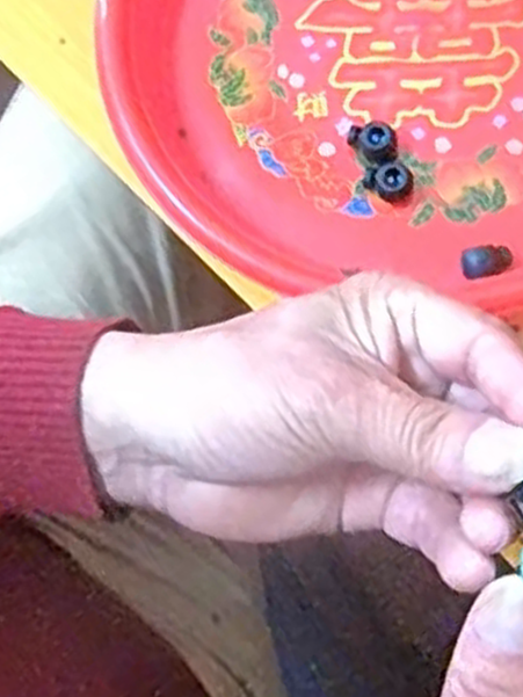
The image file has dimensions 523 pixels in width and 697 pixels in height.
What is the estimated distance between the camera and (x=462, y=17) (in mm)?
369

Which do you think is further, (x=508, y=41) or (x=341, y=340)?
(x=508, y=41)

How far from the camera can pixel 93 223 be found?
0.43 metres

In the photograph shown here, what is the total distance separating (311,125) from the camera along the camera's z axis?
0.37 m

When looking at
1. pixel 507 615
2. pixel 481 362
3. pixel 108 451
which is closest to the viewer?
pixel 507 615

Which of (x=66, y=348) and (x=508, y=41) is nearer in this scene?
(x=66, y=348)

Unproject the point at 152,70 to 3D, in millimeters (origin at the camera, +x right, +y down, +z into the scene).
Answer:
(-45, -114, 373)

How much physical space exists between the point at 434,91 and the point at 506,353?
0.16m

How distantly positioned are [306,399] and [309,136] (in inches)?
6.06

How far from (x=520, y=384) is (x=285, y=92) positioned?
0.18 metres

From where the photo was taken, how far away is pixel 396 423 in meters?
0.25

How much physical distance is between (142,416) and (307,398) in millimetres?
54

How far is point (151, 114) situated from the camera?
1.205ft

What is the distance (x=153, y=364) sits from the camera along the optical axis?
0.932 feet

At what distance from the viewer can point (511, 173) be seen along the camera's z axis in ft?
1.16

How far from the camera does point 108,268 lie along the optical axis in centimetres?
43.0

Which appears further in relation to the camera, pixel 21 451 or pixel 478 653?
pixel 21 451

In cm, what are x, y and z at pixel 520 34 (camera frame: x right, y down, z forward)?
(10.8, -13.2, 36.3)

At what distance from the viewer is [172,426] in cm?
27.1

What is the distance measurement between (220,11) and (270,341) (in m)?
0.19

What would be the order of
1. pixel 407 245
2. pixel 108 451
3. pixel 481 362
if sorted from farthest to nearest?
pixel 407 245 > pixel 108 451 > pixel 481 362

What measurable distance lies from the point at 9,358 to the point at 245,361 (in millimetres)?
88

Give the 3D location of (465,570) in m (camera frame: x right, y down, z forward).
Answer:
(0.055, 0.059, 0.247)
